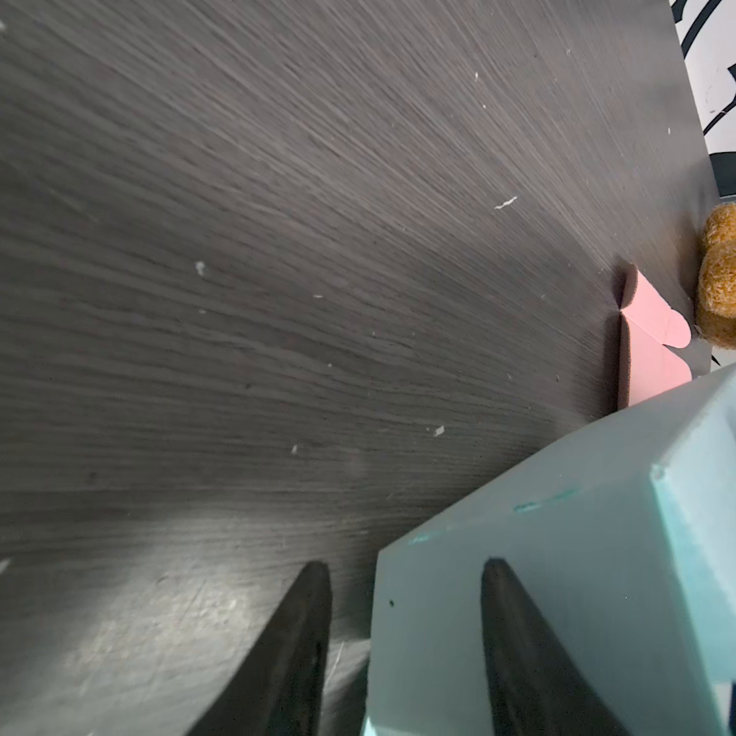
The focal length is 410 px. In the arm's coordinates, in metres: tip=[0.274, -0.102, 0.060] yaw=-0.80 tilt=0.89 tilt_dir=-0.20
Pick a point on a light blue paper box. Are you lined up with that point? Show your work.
Light blue paper box: pixel (635, 527)
Where the gripper would land, going straight down: (282, 523)
Error right in the picture: about 0.030 m
Error up in the picture: about 0.015 m
Picture right, in the arm's axes = (cos(yaw), sin(yaw)) = (cos(-0.80), sin(-0.80)) = (0.697, -0.717)
Picture up, in the arm's axes = (-sin(yaw), cos(yaw)) = (0.717, 0.697)
Move = error right * picture right + error up * picture up = 0.030 * (0.697, -0.717) + 0.015 * (0.717, 0.697) = (0.032, -0.011) m
New position = tip + move = (0.274, -0.102) + (0.032, -0.011) = (0.306, -0.113) m
Length of the move = sqrt(0.032^2 + (-0.011)^2) = 0.034 m
Lined up (within 0.02 m)? 0.034 >= 0.02, so no
